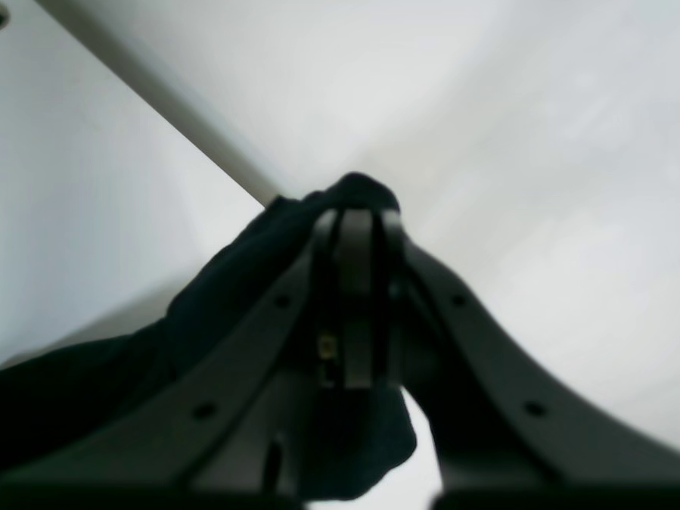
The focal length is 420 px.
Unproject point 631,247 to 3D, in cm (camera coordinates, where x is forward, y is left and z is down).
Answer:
(45.8, -34.1, -0.8)

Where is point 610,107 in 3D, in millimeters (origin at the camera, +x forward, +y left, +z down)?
(401, -274, -150)

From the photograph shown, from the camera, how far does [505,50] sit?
423 millimetres

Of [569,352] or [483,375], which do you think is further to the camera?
[569,352]

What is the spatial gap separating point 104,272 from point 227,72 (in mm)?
322

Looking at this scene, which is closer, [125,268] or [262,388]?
[262,388]

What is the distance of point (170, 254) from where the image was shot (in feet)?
1.872

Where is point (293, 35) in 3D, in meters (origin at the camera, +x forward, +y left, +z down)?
(0.529, 0.057, -0.274)

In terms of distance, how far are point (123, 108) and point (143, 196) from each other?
0.442ft

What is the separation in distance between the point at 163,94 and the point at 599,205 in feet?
2.102

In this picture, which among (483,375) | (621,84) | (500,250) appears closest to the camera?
(483,375)

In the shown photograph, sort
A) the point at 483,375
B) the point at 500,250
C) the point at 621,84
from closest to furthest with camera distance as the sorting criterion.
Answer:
the point at 483,375 → the point at 621,84 → the point at 500,250

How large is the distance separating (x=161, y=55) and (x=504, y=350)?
73.0 cm

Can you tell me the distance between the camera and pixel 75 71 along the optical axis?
0.598m

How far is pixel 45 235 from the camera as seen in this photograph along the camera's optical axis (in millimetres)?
531

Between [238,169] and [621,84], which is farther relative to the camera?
[238,169]

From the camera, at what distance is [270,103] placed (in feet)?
1.983

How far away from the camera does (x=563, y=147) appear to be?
441 mm

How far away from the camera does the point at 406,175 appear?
0.558 m

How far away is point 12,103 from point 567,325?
791 mm

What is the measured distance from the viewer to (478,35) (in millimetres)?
428

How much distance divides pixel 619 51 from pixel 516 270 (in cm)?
27.9

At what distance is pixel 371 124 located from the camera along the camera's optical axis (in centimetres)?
54.2
